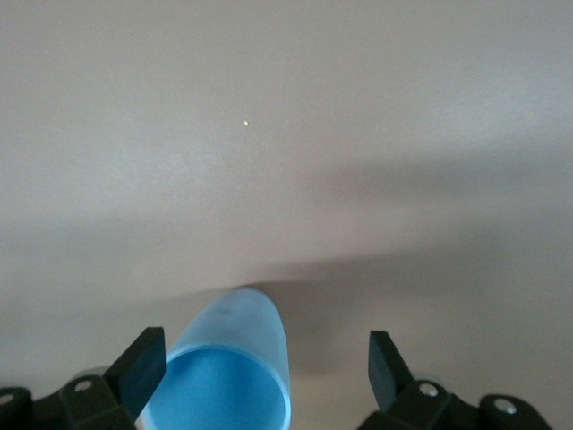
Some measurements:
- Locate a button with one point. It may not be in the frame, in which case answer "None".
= None
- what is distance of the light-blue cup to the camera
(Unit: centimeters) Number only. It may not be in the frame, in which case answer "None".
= 26.2
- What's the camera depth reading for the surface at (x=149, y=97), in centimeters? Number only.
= 26.5
